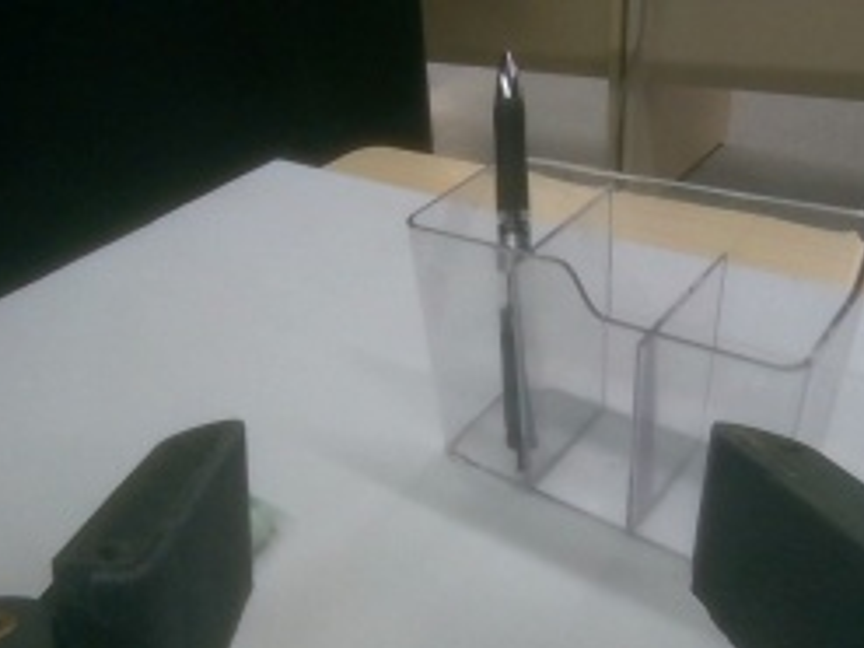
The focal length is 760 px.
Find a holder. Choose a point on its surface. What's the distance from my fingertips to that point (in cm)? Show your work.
Where the fingertips would meet: pixel (464, 465), depth ≈ 11.2 cm
Holder: pixel (641, 352), depth ≈ 20.9 cm
Ahead = object depth − fingertip depth = 20.9 − 11.2 = 9.7 cm
Right of the fingertips ≈ 5.6 cm
Down from the fingertips ≈ -2.5 cm
Total distance = √(ahead² + right² + down²) = √(9.7² + 5.6² + (-2.5)²) = 11.5 cm
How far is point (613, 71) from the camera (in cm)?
166.0
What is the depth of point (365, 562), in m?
0.271
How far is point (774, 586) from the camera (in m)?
0.084
